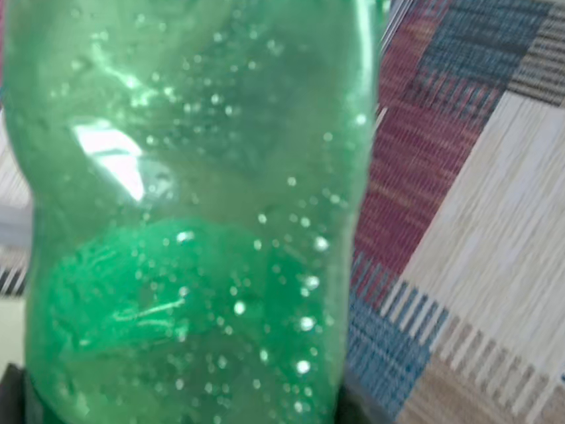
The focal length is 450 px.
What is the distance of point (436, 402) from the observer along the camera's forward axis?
73.4 cm

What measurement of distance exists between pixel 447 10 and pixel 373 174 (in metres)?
0.277

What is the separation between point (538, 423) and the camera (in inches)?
26.94

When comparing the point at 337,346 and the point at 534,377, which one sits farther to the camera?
the point at 534,377

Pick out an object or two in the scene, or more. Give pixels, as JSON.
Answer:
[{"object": "green bottle", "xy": [185, 215]}]

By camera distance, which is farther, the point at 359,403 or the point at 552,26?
the point at 552,26

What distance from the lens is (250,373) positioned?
0.091m

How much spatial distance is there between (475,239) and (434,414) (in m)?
0.232

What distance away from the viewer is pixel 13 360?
43.6 cm

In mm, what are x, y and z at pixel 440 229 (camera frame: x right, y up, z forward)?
(222, -15, 748)

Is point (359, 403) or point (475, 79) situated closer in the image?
point (359, 403)

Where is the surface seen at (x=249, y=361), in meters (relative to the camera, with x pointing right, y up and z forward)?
(-0.008, -0.026, 0.091)

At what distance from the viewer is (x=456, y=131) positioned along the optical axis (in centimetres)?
75.0

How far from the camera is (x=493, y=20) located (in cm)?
74.0

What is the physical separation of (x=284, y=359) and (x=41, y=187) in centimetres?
5.6

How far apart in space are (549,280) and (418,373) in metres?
0.208

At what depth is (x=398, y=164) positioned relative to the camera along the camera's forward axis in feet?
2.573

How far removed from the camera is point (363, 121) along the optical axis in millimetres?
95
